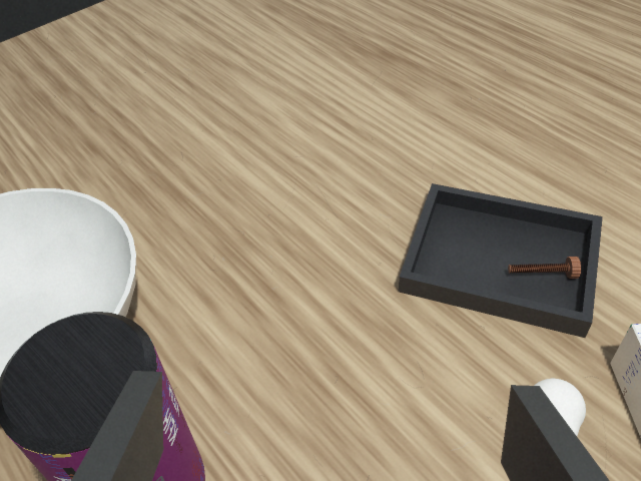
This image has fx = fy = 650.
(1) How far off is the surface at (33,155) from whoever took this picture? Give it in centimeters. Digits only.
Solution: 54.9
(2) Given the surface at (178,5) and the can at (81,392), return the one farther from the camera.
Solution: surface at (178,5)
(3) Estimate how far from the lens the surface at (348,382) is. Give it in centimeters. Digits only.
Solution: 38.9
(4) How far away from the viewer does the tray at (498,237) sit? Give it in centimeters. Digits only.
Solution: 45.8
(5) Let me know the depth of the surface at (239,280). Give it in centimeters. Digits only.
Solution: 44.6
(6) How much extra depth does the surface at (47,203) have over the surface at (478,441)? Give it in centimeters. Digits only.
Solution: 8.0
